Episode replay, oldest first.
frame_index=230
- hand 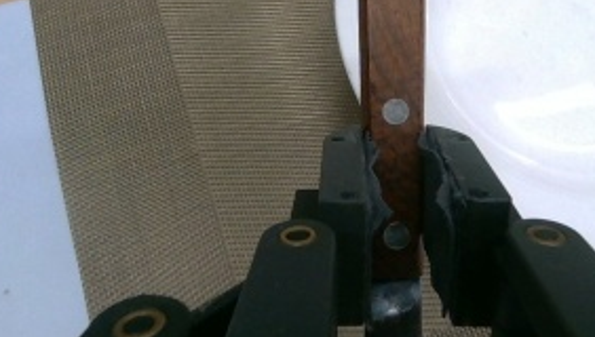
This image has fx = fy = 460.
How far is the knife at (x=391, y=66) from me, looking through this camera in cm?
Maybe 9.2 centimeters.
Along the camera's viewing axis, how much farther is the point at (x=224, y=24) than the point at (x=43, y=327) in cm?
by 3.6 centimeters
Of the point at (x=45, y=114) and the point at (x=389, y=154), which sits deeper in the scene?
The point at (x=45, y=114) is the more distant one.
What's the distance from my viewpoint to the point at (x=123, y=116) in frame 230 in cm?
It's about 21.0 centimeters away.
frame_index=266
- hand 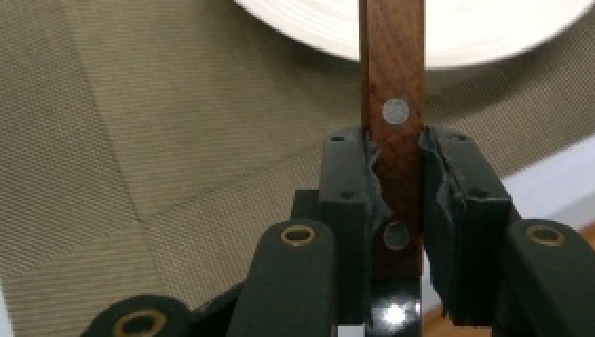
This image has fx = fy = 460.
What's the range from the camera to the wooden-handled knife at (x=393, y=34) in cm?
Approximately 9.2 centimeters.
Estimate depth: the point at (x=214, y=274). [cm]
19.1 centimeters, roughly.
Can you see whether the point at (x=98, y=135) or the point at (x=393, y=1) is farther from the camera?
Looks like the point at (x=98, y=135).
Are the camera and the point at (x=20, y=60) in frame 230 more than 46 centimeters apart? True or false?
False.
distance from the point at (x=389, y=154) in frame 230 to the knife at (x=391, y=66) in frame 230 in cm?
approx 1.8 centimeters
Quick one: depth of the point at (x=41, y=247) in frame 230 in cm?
Roughly 19.6 centimeters from the viewpoint.
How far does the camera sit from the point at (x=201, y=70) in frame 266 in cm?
The camera is 21.9 centimeters from the point at (x=201, y=70) in frame 266.
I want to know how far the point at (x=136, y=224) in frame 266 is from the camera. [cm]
The point at (x=136, y=224) in frame 266 sits about 19.9 centimeters away.
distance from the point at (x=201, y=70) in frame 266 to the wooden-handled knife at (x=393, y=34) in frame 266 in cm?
It's about 14.4 centimeters.
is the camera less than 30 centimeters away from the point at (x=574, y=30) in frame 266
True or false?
True.
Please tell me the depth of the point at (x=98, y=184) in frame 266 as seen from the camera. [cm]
I'd say 20.5 centimeters.
